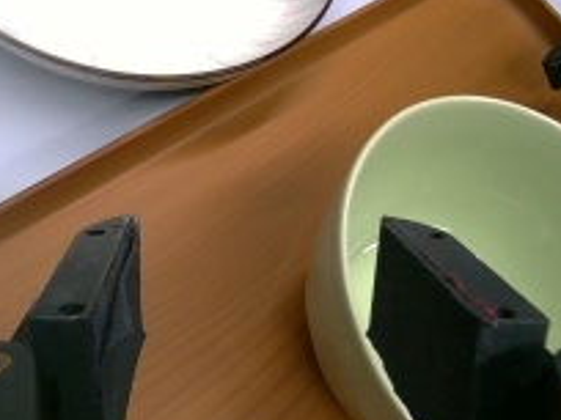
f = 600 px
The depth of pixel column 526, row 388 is 7.8 centimeters.
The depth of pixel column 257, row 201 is 23.1 centimeters.
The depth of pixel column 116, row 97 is 22.9 centimeters.
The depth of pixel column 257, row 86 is 24.9 centimeters.
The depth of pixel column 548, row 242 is 23.0 centimeters.
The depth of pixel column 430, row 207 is 23.4 centimeters.
